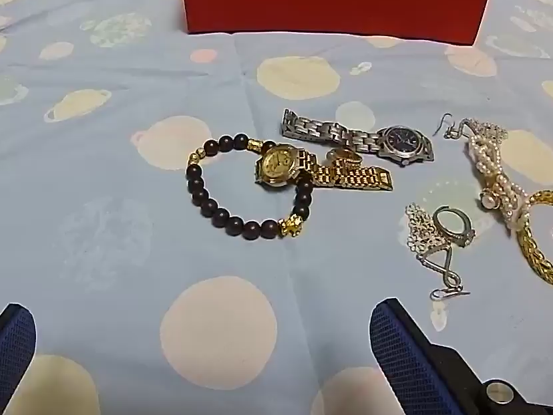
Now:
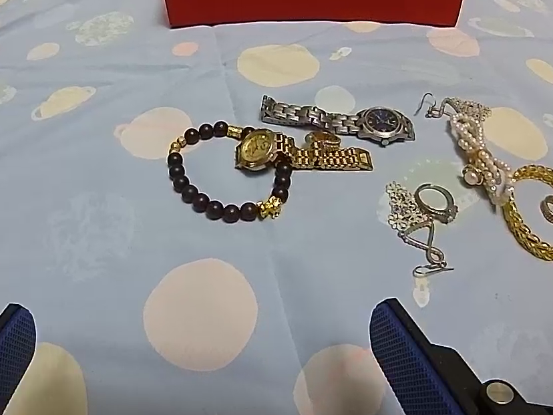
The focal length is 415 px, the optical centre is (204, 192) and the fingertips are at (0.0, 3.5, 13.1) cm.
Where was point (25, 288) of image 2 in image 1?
[35, 294]
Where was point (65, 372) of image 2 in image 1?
[78, 388]
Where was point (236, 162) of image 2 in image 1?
[257, 177]
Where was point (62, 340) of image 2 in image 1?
[76, 354]
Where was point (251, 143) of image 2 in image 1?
[272, 158]
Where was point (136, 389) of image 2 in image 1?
[152, 407]
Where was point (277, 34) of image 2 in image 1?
[297, 45]
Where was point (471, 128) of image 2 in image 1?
[489, 151]
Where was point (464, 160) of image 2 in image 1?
[482, 184]
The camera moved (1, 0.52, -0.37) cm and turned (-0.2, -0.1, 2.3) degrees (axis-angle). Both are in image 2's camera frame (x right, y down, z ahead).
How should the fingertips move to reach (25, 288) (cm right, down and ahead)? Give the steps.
Same point in image 1: (35, 294)
Lens distortion: too large to triangulate
Estimated depth ≈ 17.6 cm
Right of the camera ≈ -8.3 cm
Down from the camera ≈ 4.4 cm
From the fingertips = (right, down, depth) - fingertips = (-8.3, 4.4, 17.6) - (0.0, 3.5, 13.1) = (-8.3, 0.9, 4.5) cm
Between the fingers? no
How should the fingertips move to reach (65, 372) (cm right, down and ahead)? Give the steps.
Same point in image 1: (78, 388)
Lens distortion: too large to triangulate
Estimated depth ≈ 15.1 cm
Right of the camera ≈ -5.7 cm
Down from the camera ≈ 7.3 cm
From the fingertips = (right, down, depth) - fingertips = (-5.7, 7.3, 15.1) - (0.0, 3.5, 13.1) = (-5.7, 3.8, 2.0) cm
Between the fingers? no
